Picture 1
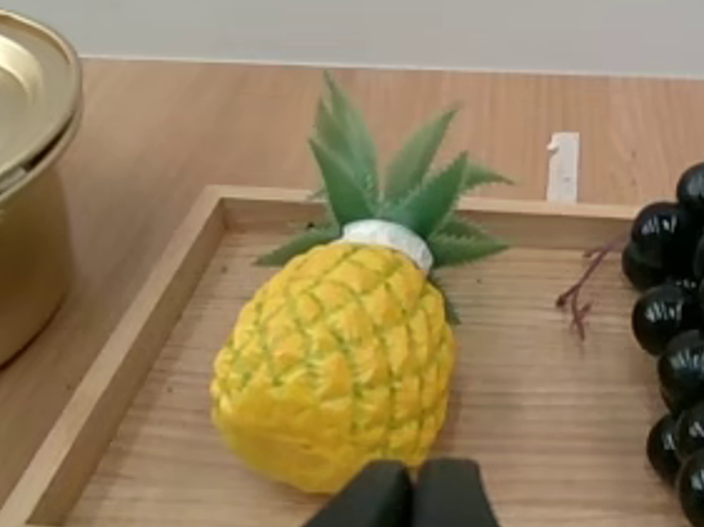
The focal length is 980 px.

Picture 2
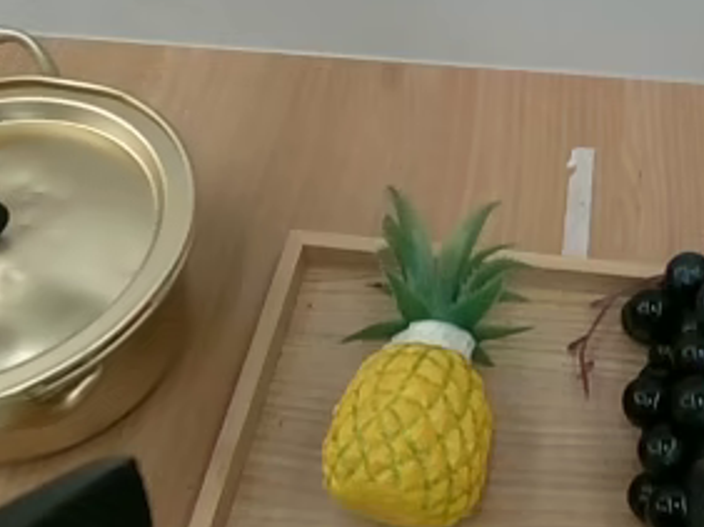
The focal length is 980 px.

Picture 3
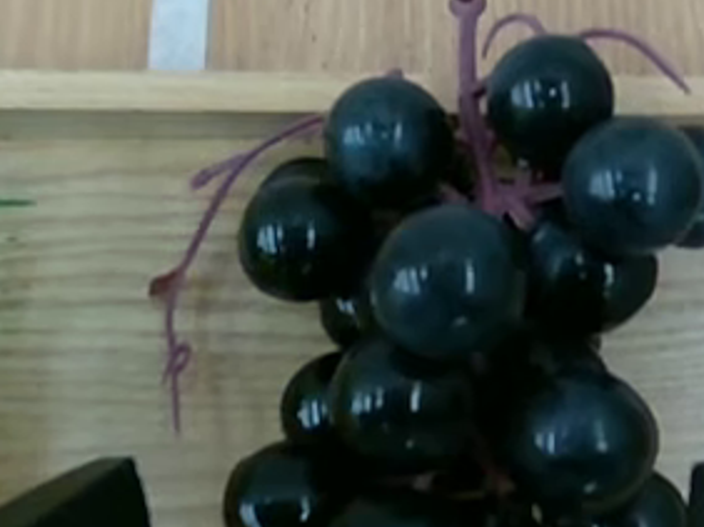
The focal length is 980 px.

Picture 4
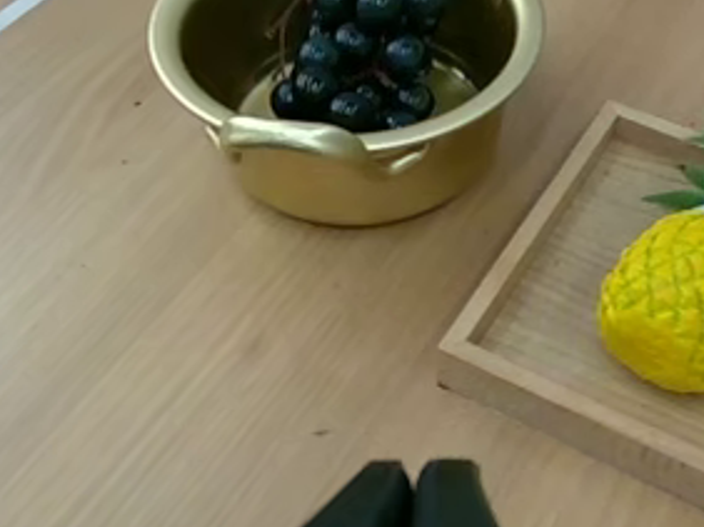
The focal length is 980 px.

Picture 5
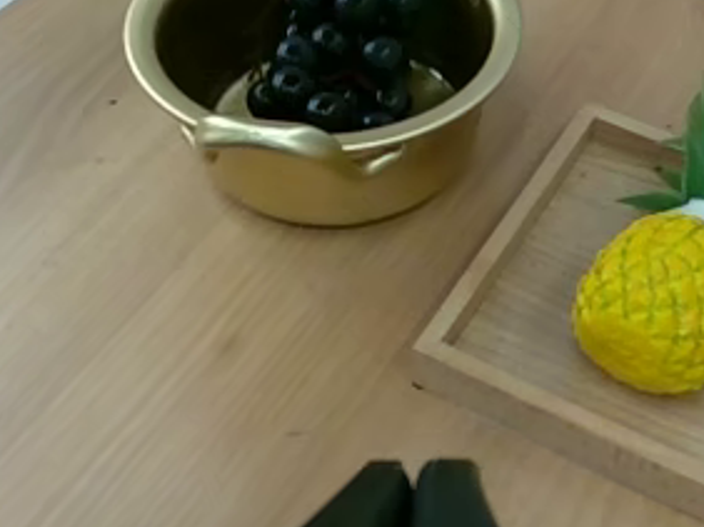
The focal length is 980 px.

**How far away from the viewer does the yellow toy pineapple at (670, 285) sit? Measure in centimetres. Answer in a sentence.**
The camera is separated from the yellow toy pineapple at (670, 285) by 32.6 cm.

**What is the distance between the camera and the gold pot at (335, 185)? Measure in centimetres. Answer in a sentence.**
In this image, the depth of the gold pot at (335, 185) is roughly 40.3 cm.

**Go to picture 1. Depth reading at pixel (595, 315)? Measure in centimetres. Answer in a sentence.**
Pixel (595, 315) is at a depth of 31.5 cm.

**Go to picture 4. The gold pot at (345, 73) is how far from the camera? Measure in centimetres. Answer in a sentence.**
The distance from the camera to the gold pot at (345, 73) is 44.7 cm.

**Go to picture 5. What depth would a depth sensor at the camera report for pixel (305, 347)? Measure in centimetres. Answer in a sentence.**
The distance between the camera and pixel (305, 347) comes out to 40.1 cm.

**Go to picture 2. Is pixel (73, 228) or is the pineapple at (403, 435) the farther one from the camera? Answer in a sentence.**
Between pixel (73, 228) and the pineapple at (403, 435), the one lying at greater depth is pixel (73, 228).

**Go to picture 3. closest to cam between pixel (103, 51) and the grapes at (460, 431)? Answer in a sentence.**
Looking at pixel (103, 51) and the grapes at (460, 431), the camera sits closer to the grapes at (460, 431).

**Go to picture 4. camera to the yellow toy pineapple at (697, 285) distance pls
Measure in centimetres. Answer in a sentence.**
Seen from the camera, the yellow toy pineapple at (697, 285) lies at a depth of 32.3 cm.

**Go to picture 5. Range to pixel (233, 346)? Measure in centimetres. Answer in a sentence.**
Pixel (233, 346) appears at a camera distance of 40.5 cm.

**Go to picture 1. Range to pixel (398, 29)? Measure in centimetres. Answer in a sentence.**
From the lens, pixel (398, 29) is about 47.9 cm away.

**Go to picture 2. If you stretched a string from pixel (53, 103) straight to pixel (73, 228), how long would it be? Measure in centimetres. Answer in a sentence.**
The actual distance between pixel (53, 103) and pixel (73, 228) is close to 7.6 cm.

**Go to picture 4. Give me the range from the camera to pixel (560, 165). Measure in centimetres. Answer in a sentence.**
The distance between the camera and pixel (560, 165) comes out to 45.3 cm.

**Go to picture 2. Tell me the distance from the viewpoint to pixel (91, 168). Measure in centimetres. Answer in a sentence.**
The z-distance from the camera to pixel (91, 168) is 42.8 cm.

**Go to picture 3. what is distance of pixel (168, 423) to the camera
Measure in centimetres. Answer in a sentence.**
The camera sees pixel (168, 423) at a depth of 19.3 cm.

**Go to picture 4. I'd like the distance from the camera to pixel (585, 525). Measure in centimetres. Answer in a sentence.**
Pixel (585, 525) appears at a camera distance of 34.1 cm.

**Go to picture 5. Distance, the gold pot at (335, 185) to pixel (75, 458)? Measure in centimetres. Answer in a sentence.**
A straight line from the gold pot at (335, 185) to pixel (75, 458) would be 14.0 cm long.

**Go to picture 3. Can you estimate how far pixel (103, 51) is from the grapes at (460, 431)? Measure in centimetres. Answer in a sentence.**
The estimated distance from pixel (103, 51) to the grapes at (460, 431) is 12.6 cm.

